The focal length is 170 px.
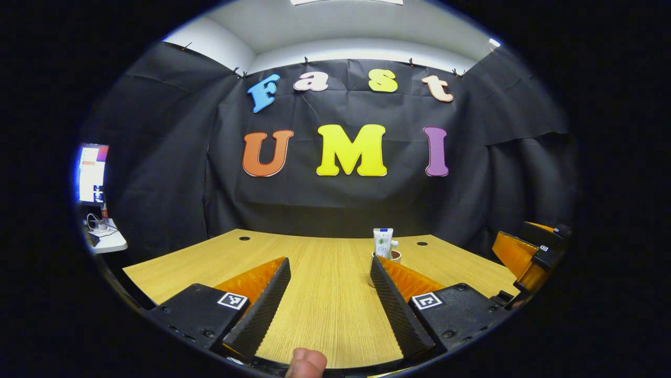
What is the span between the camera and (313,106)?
548mm

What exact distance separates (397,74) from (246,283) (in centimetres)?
81.5

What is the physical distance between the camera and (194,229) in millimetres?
500

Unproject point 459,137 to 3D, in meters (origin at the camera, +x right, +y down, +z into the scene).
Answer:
(0.476, -0.236, 0.468)

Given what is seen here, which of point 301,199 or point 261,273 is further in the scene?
point 301,199

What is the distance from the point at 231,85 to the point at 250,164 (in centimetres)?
48.5

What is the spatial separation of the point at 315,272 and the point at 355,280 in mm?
90

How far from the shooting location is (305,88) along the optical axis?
544 mm

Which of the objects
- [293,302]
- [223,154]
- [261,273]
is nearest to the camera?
[261,273]

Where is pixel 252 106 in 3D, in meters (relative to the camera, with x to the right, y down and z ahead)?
(-0.345, -0.417, 0.566)

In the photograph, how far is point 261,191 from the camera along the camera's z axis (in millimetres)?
584

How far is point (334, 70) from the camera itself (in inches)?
20.97

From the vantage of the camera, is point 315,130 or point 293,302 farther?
point 315,130

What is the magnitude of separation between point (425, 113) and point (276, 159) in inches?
23.27

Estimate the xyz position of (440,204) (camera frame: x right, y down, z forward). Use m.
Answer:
(0.395, 0.048, 0.526)

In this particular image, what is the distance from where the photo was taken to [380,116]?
522mm

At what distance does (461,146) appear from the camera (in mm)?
470

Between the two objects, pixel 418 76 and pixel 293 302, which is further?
pixel 418 76

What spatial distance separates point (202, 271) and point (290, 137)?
1.802ft

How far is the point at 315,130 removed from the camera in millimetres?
556

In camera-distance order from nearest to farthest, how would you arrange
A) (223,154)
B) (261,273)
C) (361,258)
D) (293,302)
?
(261,273)
(293,302)
(361,258)
(223,154)

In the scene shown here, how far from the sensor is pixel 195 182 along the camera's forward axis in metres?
0.512

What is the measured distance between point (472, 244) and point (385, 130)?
61.5 centimetres
